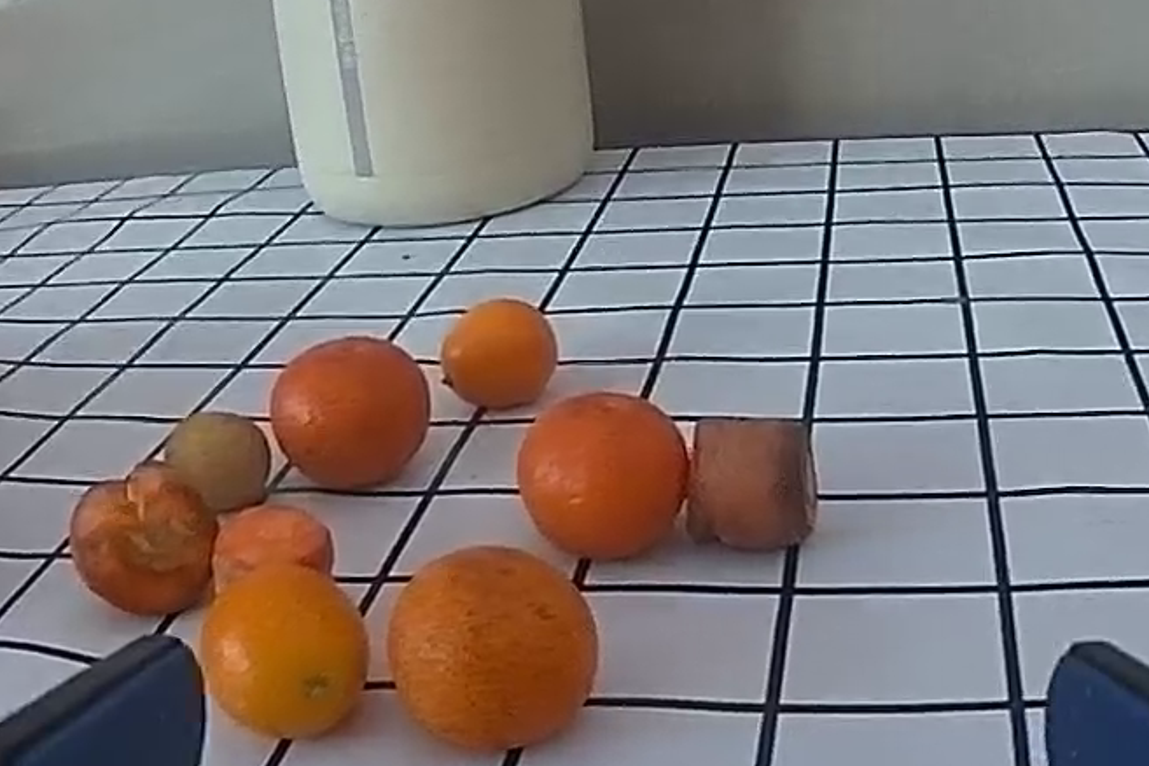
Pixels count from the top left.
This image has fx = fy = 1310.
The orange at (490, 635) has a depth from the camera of 232 mm.
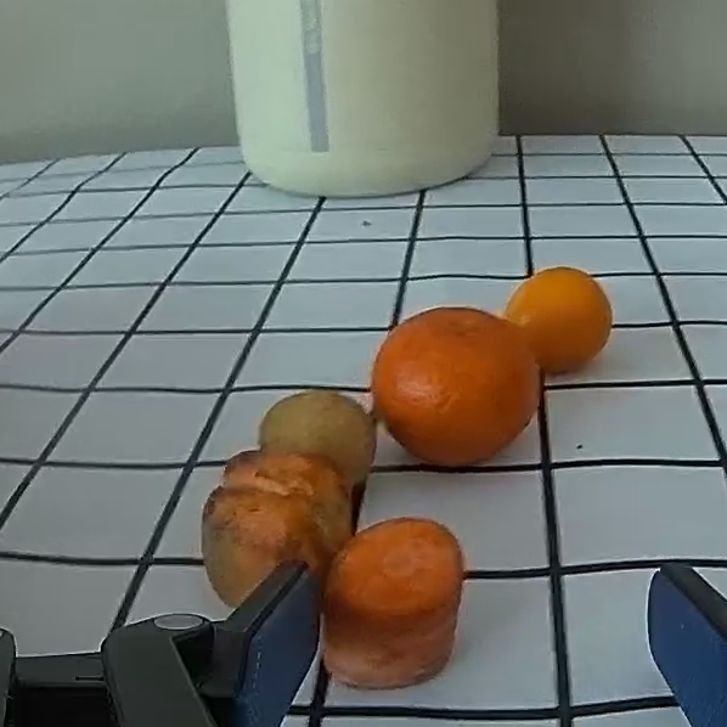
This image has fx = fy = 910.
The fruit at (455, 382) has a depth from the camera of 217 mm.
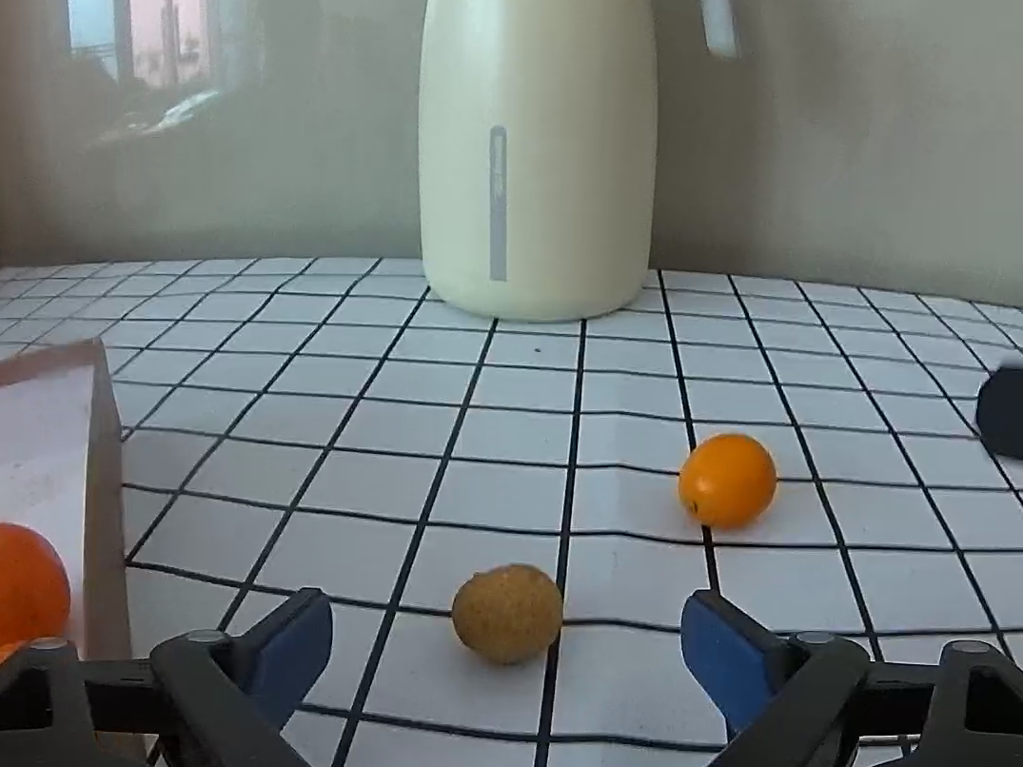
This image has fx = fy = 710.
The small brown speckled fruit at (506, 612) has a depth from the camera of 172 mm.
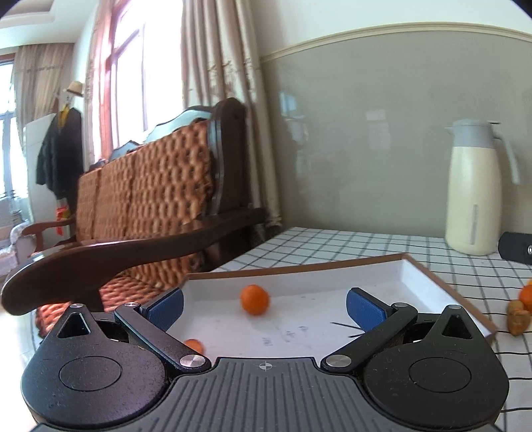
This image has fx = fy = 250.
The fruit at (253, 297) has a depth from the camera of 299 mm.
